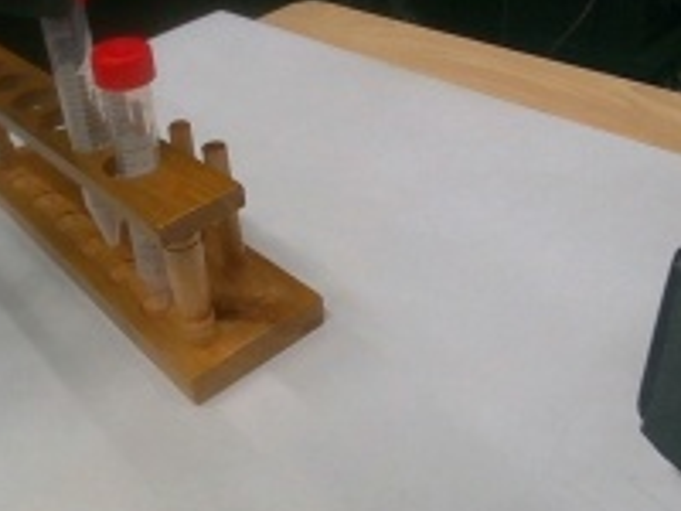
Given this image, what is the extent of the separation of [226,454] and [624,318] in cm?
16.3

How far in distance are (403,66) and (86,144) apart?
32.9cm

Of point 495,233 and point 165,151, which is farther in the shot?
point 495,233

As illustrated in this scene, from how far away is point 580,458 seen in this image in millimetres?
261

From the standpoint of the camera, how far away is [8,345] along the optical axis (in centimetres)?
31.5

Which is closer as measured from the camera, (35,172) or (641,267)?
(641,267)

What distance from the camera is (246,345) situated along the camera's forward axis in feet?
0.948

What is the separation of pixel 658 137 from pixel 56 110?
334 millimetres

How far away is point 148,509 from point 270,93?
1.024ft

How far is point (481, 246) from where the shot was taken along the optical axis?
35.0 centimetres

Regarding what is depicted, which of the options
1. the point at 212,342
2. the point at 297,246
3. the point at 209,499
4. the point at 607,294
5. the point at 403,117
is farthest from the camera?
the point at 403,117

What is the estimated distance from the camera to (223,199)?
24.5cm

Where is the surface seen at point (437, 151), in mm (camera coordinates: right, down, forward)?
(51, -57, 418)

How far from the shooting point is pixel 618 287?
32.4 cm

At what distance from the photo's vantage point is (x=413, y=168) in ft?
1.338

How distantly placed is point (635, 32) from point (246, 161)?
1340 millimetres

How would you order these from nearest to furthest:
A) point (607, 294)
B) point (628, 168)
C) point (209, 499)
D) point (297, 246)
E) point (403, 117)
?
point (209, 499)
point (607, 294)
point (297, 246)
point (628, 168)
point (403, 117)

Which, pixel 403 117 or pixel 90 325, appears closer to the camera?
pixel 90 325

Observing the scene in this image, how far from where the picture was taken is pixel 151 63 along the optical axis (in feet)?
0.771

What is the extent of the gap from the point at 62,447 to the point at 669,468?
0.207m

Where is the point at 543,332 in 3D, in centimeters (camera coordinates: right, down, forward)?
(7.7, 2.9, 30.7)

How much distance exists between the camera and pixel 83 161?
0.269 metres

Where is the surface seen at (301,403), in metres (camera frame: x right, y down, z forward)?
(-0.016, 0.056, 0.283)
